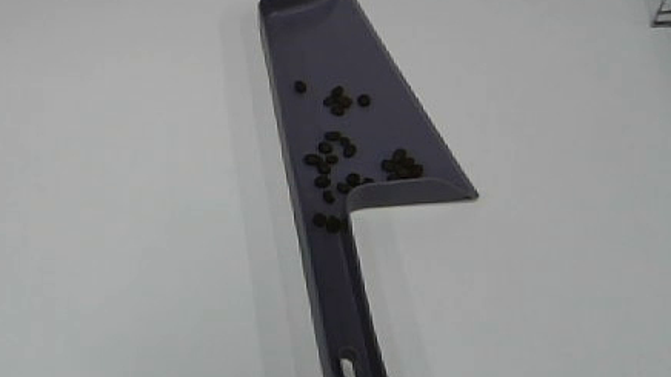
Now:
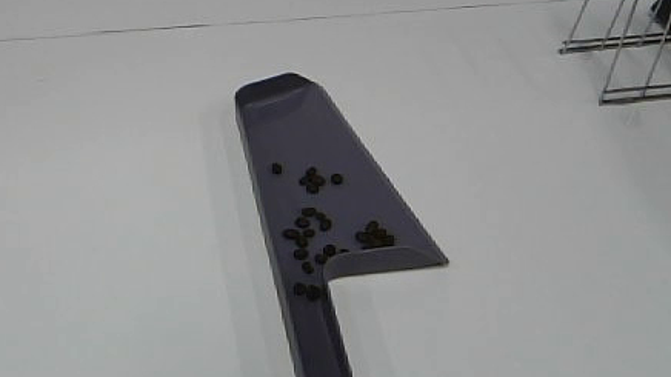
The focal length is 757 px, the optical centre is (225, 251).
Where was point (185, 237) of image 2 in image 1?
[200, 159]
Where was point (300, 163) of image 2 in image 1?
[326, 82]
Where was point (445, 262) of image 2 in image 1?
[475, 196]
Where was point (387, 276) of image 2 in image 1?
[412, 208]
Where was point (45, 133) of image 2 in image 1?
[54, 37]
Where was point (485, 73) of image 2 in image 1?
out of view
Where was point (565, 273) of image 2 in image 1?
[601, 211]
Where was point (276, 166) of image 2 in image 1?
[299, 84]
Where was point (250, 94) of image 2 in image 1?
[275, 2]
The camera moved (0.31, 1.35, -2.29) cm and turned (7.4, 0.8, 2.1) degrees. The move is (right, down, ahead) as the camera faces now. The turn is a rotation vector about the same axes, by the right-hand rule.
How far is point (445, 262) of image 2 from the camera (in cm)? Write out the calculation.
Match in image 1: (475, 196)
Lens distortion: small
With the camera's turn undone = (475, 196) rotated by (-7.4, -0.8, -2.1) degrees = (463, 285)
Shift in y = 285 − 262 = 23 px
Pixels from centre = 285 − 251 = 34 px
Depth = (focal length × move down − pixels from centre × move ahead) / shift = (757 × 1.35 − 34 × (-2.29)) / 23 = (1021.95 − (-77.86)) / 23 = 1099.81 / 23 = 47.8 cm
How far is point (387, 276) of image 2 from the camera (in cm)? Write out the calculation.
Match in image 1: (412, 208)
Lens distortion: small
With the camera's turn undone = (412, 208) rotated by (-7.4, -0.8, -2.1) degrees = (401, 299)
Shift in y = 299 − 276 = 23 px
Pixels from centre = 299 − 251 = 48 px
Depth = (focal length × move down − pixels from centre × move ahead) / shift = (757 × 1.35 − 48 × (-2.29)) / 23 = (1021.95 − (-109.92)) / 23 = 1131.87 / 23 = 49.2 cm
